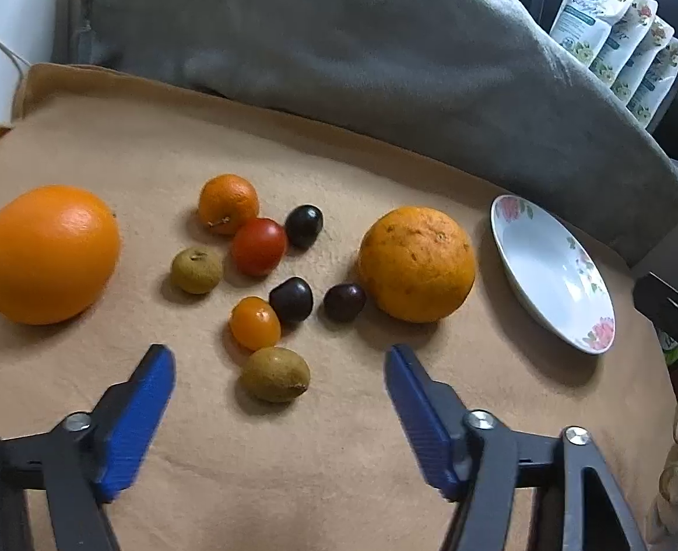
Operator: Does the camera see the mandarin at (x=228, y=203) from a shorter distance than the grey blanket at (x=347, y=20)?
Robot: Yep
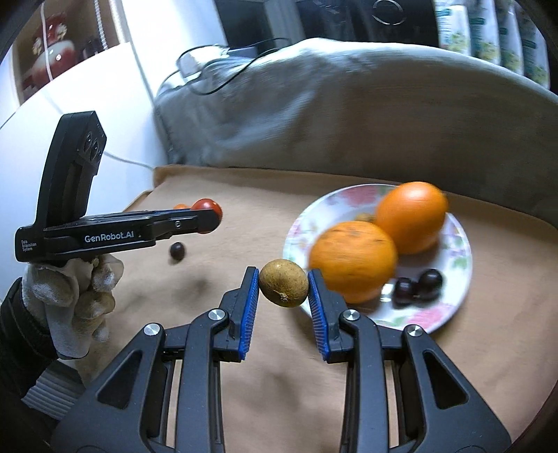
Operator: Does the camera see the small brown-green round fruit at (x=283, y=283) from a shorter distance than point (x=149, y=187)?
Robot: Yep
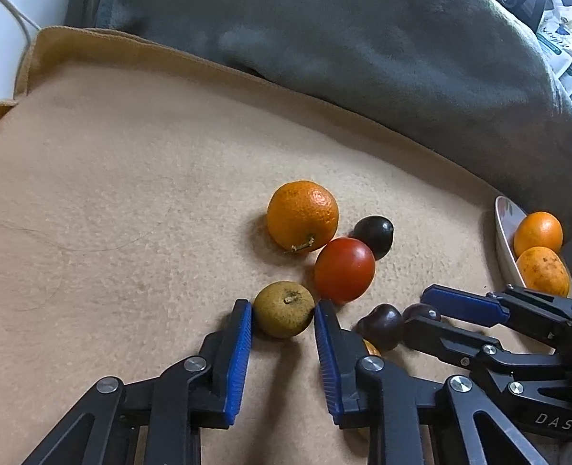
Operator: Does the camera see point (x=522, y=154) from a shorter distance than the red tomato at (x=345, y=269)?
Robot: Nope
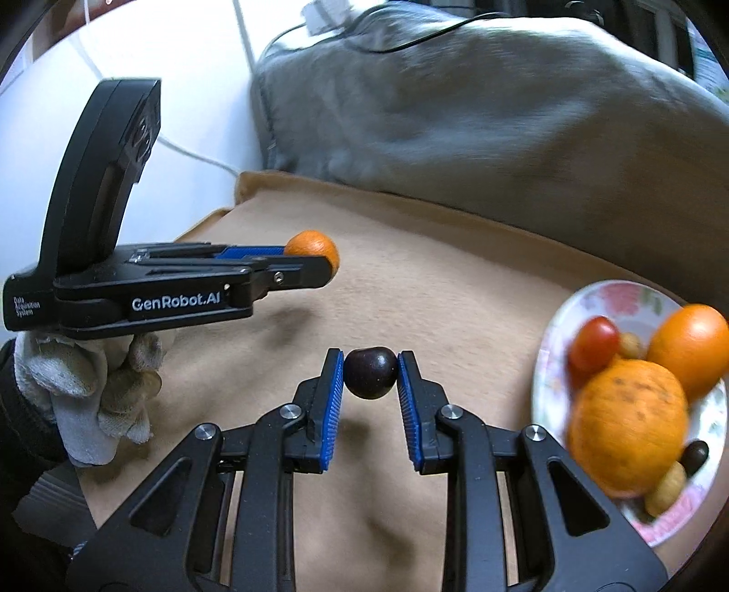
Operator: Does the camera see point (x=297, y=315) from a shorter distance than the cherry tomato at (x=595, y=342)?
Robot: Nope
